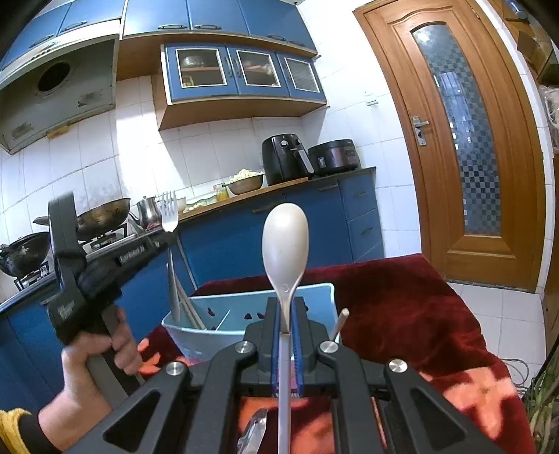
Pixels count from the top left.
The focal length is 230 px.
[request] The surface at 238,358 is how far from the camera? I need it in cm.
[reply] 6.8 centimeters.
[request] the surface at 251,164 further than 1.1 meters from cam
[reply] Yep.
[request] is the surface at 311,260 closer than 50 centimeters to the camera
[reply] Nope.
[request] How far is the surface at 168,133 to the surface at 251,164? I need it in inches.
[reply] 22.6 inches.
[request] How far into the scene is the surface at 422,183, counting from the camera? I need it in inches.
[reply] 44.6 inches.
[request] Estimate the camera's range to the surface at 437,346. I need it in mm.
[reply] 189 millimeters.
